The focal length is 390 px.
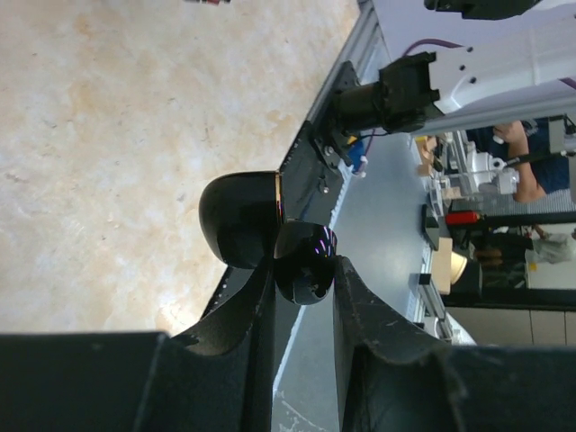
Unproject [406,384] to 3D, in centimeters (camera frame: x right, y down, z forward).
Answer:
(1.5, 2.1, 4.7)

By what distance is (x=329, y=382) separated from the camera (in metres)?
0.488

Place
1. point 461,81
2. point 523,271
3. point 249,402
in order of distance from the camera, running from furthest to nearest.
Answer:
point 523,271, point 461,81, point 249,402

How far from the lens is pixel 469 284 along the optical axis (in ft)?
13.209

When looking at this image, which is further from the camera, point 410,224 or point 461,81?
point 410,224

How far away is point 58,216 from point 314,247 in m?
0.184

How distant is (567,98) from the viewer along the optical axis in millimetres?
706

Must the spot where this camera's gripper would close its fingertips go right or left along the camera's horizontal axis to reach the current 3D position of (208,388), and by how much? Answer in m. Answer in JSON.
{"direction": "left", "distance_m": 0.017}

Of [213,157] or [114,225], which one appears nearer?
[114,225]

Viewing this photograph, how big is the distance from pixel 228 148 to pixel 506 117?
0.658 metres

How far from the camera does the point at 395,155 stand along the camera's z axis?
78.4 centimetres

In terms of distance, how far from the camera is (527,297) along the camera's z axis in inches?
151.08

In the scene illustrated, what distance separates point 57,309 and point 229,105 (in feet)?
0.749

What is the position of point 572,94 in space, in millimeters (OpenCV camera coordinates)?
(541, -230, 705)

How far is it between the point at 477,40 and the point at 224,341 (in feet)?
2.665

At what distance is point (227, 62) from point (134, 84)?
0.114m

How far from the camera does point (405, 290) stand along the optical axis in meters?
0.771

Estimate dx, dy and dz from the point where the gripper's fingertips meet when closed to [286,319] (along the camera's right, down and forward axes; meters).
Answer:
(-0.008, 0.092, 0.270)

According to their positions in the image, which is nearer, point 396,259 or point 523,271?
point 396,259

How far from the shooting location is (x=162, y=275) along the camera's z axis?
0.979 ft

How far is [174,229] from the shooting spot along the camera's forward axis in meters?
0.311

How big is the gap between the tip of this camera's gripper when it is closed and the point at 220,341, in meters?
0.077

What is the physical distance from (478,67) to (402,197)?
40.2 centimetres

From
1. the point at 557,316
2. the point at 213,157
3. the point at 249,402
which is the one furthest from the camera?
the point at 557,316

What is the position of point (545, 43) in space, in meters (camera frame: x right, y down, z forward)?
(0.263, -0.176, 0.380)

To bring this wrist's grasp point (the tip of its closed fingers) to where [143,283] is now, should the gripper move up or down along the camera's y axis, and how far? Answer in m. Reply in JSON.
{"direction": "down", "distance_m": 0.029}

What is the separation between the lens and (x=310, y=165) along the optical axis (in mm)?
492
